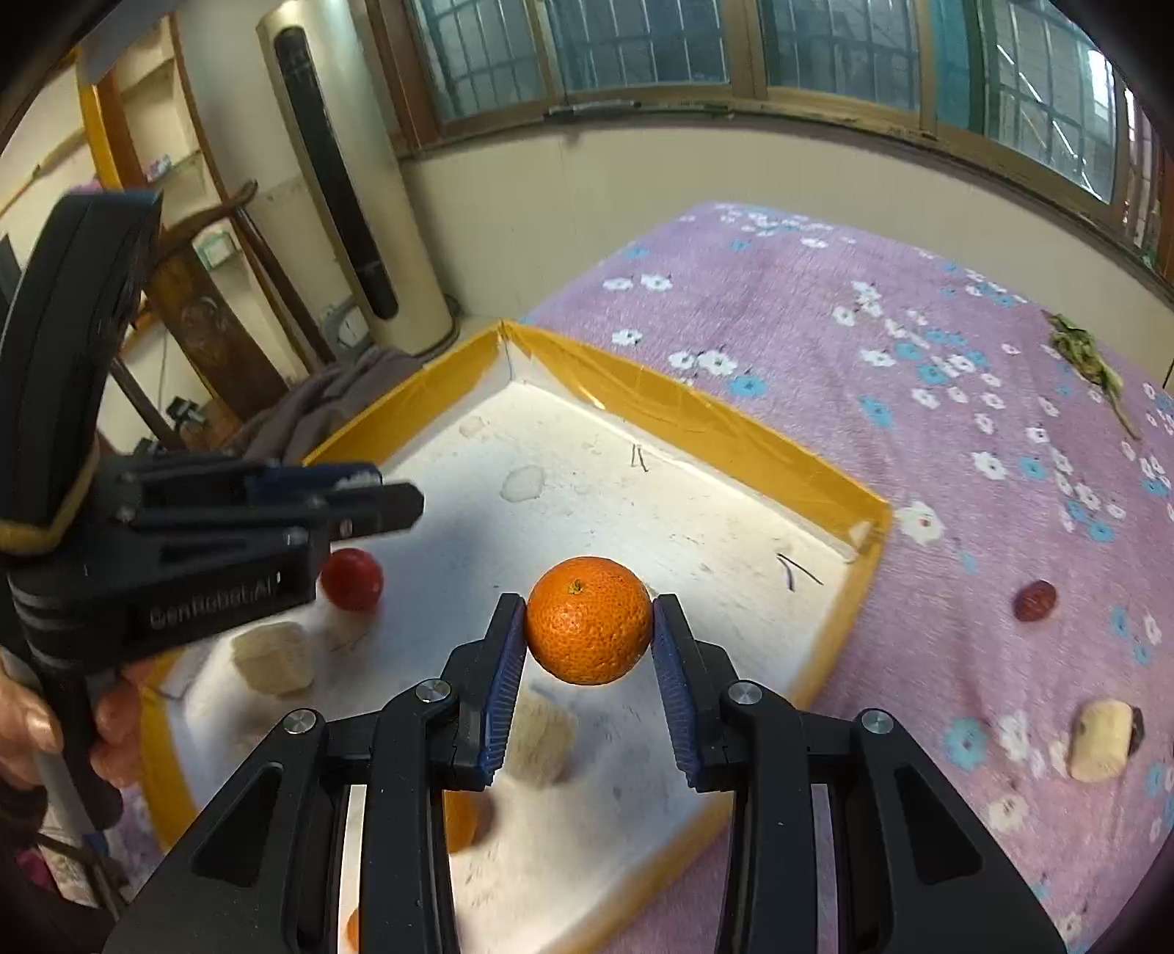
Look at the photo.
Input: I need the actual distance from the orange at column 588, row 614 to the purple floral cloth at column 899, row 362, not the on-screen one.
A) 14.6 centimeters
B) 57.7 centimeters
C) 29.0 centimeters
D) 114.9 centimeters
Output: C) 29.0 centimeters
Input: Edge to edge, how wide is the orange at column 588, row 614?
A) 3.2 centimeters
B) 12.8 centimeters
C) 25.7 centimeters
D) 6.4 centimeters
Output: A) 3.2 centimeters
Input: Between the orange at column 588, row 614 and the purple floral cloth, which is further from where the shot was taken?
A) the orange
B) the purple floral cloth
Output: B) the purple floral cloth
